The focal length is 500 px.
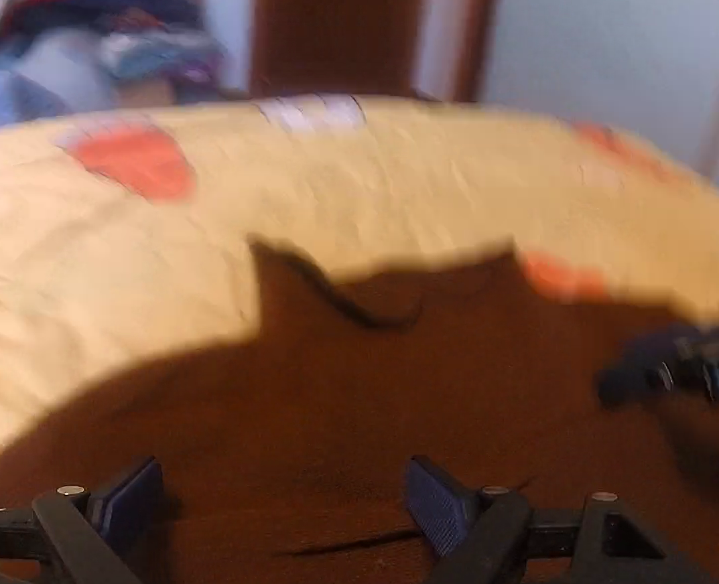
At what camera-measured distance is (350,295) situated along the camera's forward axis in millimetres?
238

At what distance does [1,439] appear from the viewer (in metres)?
0.145

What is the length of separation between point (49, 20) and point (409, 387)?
1.728 metres

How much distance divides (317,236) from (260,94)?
215.1 cm

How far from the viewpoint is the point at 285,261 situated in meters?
0.224

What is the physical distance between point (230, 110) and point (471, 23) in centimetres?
111.5

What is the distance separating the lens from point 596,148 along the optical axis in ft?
1.867

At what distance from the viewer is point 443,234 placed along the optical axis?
31.5 cm

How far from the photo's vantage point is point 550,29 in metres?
1.091

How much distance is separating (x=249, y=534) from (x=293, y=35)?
2.354 meters

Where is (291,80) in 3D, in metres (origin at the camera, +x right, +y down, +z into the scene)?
(-0.294, -1.014, 2.229)

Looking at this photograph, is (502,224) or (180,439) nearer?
(180,439)

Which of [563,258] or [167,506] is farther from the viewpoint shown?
[563,258]

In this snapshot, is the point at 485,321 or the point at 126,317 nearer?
the point at 126,317

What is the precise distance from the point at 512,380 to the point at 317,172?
0.216m

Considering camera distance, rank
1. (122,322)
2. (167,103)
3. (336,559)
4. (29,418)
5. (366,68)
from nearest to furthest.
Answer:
(336,559) < (29,418) < (122,322) < (167,103) < (366,68)

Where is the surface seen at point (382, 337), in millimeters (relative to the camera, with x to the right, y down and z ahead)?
(10, 20, 221)

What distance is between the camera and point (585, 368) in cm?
22.7

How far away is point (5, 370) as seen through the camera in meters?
0.171

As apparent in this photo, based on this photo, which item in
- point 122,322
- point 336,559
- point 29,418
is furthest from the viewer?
point 122,322

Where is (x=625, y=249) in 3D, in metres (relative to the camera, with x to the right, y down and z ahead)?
(0.210, -0.037, 0.354)

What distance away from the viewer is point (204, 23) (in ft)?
5.831

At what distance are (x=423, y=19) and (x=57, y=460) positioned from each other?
8.818ft
